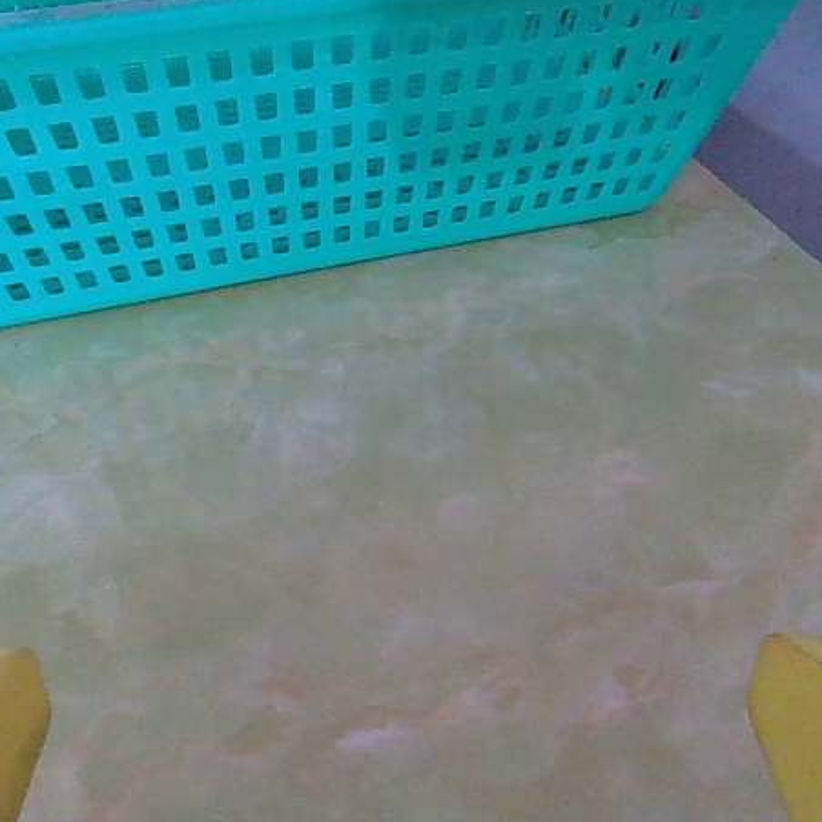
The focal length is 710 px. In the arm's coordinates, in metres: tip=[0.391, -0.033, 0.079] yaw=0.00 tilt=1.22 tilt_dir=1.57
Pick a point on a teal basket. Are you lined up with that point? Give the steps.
Teal basket: pixel (41, 139)
Spot straight below the gripper: (403, 819)
Gap right in the image ≈ -0.087 m
Gap up in the image ≈ 0.136 m
Image right, in the arm's axes = (cos(yaw), sin(yaw)) = (cos(0.00), sin(0.00)) = (1.000, 0.000)
Image up, in the arm's axes = (-sin(yaw), cos(yaw)) = (0.000, 1.000)
Move = gap right × image right + gap up × image up = -0.087 × (1.000, 0.000) + 0.136 × (0.000, 1.000) = (-0.087, 0.136) m
Goal = tip + move = (0.391, -0.033) + (-0.087, 0.136) = (0.304, 0.103) m
Distance to move = √((-0.087)² + 0.136²) = 0.161 m
Lined up (within 0.02 m)? 0.161 ≥ 0.02, so no
